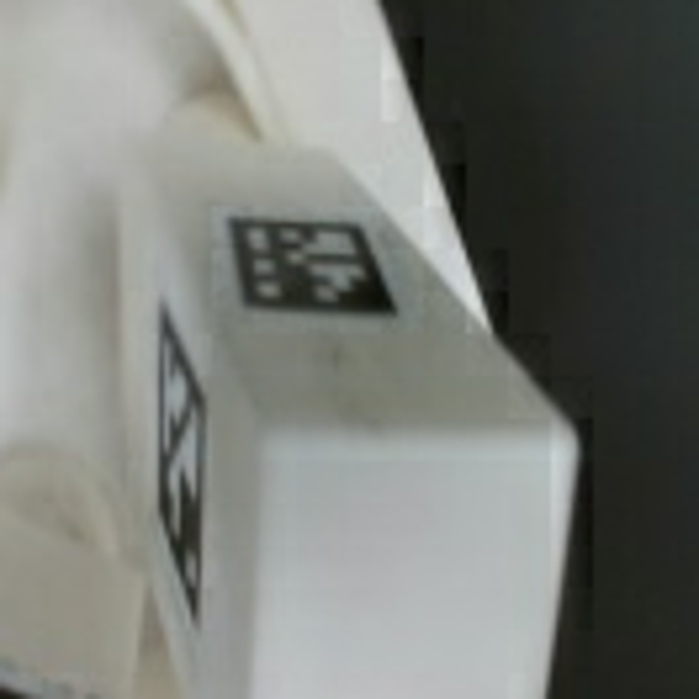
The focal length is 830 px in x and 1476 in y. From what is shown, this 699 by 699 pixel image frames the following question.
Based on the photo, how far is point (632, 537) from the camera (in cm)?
21.2

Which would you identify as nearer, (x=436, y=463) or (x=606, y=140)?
(x=436, y=463)

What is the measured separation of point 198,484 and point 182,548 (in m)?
0.01

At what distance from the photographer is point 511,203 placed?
0.19m

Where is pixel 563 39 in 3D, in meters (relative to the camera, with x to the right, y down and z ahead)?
(0.046, -0.038, 0.181)

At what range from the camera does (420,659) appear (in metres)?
0.09

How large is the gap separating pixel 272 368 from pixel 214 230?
0.03m

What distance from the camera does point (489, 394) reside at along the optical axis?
93mm

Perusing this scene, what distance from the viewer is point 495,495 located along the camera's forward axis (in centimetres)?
8.8

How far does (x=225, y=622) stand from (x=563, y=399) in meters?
0.12

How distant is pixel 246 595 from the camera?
0.09 metres

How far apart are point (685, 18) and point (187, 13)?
108mm

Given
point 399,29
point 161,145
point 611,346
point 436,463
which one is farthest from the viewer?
point 611,346

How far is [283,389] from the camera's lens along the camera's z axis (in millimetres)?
88

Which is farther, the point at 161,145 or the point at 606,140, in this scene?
the point at 606,140

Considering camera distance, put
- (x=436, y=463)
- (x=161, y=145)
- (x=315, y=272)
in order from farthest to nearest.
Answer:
(x=161, y=145), (x=315, y=272), (x=436, y=463)

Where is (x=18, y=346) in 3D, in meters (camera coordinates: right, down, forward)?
(-0.067, 0.000, 0.169)

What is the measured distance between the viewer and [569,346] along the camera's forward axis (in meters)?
0.20

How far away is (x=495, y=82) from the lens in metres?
0.18

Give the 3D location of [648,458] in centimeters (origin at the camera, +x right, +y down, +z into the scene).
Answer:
(7.4, 1.5, 20.8)

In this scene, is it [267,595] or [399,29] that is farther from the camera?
[399,29]

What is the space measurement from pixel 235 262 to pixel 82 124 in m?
0.07
